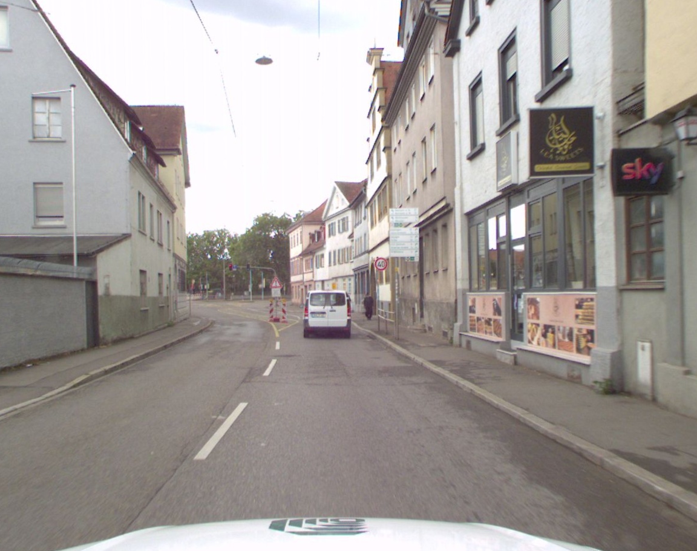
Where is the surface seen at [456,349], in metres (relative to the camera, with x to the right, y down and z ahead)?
(2.87, 2.00, 16.10)

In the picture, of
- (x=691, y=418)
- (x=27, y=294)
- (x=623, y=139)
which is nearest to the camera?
(x=691, y=418)

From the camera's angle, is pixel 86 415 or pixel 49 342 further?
pixel 49 342

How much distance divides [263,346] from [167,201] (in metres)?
16.4

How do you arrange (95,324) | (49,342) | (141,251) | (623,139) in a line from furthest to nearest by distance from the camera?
(141,251) → (95,324) → (49,342) → (623,139)

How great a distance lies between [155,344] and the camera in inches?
772

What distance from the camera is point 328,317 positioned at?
22.0 m

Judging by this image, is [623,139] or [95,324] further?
[95,324]

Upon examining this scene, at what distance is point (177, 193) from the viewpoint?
38.8 metres

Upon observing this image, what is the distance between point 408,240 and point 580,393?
1232 centimetres

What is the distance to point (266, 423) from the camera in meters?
7.20

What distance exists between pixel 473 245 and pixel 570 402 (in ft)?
29.8

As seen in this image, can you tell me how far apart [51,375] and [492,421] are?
9.15m

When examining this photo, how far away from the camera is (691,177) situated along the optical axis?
7026mm

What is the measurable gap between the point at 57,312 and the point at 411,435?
11.8 meters

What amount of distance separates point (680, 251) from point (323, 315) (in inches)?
617

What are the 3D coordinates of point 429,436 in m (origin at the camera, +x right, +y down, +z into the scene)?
(0.88, 1.80, 6.64)

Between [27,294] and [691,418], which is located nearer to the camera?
[691,418]

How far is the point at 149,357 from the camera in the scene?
55.3 feet

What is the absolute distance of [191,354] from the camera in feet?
56.7

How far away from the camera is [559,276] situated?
10842mm

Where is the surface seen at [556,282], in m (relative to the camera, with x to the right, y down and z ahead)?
(3.73, 0.15, 10.93)

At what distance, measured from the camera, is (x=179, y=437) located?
6.48 metres
